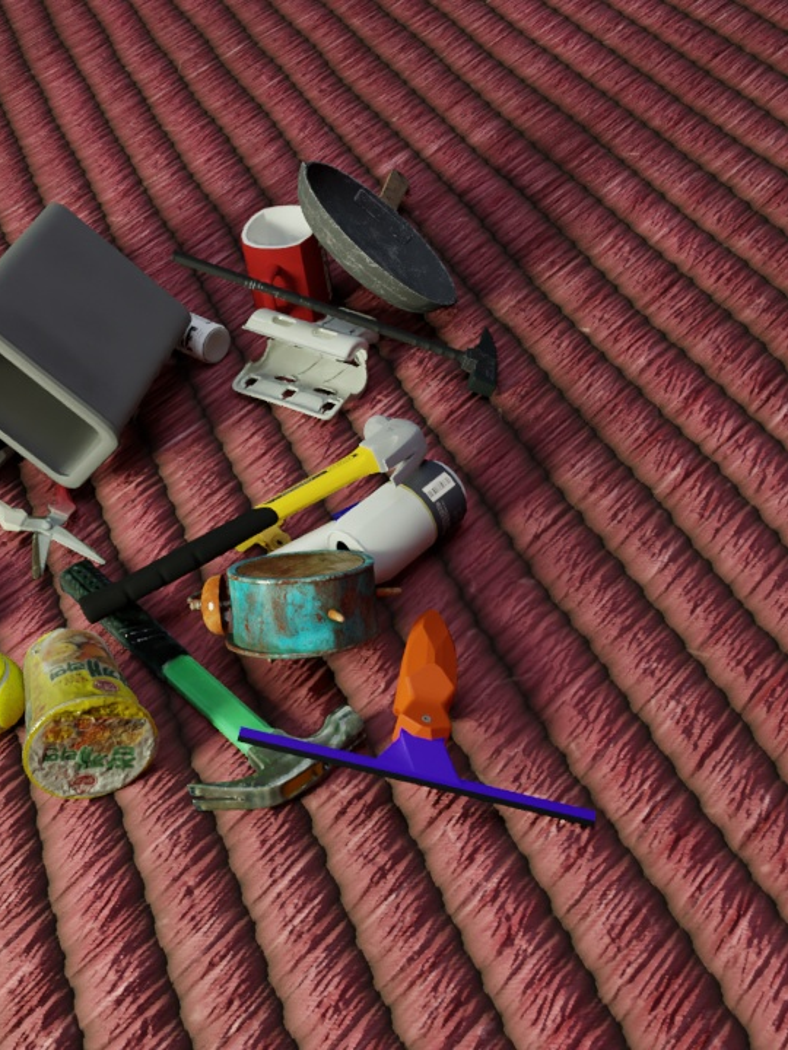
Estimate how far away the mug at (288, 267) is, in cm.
138.6
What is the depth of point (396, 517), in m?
1.080
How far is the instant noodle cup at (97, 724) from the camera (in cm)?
101.5
